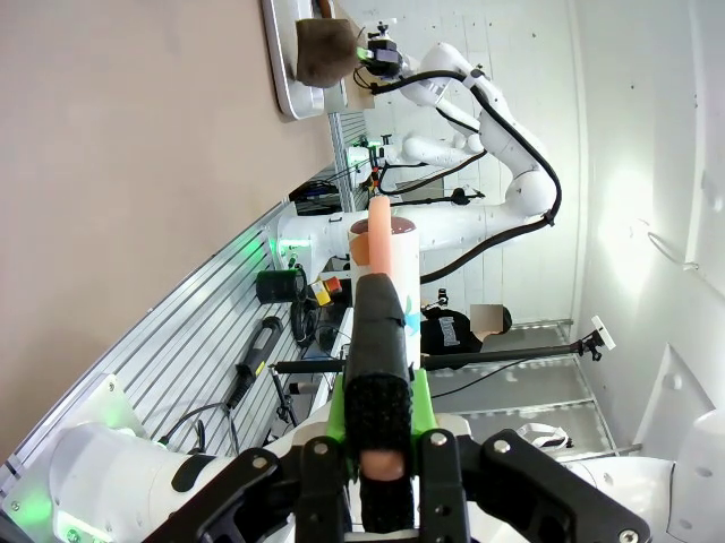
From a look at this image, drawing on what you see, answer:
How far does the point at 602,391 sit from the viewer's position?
11.272 ft

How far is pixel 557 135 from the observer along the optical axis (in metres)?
3.552

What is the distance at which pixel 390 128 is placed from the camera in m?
3.632

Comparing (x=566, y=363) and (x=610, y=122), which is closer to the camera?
(x=610, y=122)

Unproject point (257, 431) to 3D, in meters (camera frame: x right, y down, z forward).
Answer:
(-0.254, 0.312, 0.861)

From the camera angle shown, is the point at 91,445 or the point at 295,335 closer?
the point at 91,445

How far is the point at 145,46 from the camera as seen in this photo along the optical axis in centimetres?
33.0

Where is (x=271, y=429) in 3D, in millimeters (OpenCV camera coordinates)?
(-243, 335, 944)

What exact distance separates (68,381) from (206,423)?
45.5cm

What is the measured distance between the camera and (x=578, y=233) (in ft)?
12.912

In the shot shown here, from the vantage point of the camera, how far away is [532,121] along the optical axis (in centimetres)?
357.0

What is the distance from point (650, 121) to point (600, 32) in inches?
41.34

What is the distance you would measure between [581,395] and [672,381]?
1347mm

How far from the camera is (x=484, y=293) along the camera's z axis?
446.0 centimetres

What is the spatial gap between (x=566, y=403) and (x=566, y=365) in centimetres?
53.9

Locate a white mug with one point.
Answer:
(385, 248)

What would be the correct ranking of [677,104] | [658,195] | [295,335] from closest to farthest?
[295,335] → [677,104] → [658,195]

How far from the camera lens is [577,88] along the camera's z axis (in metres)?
3.293
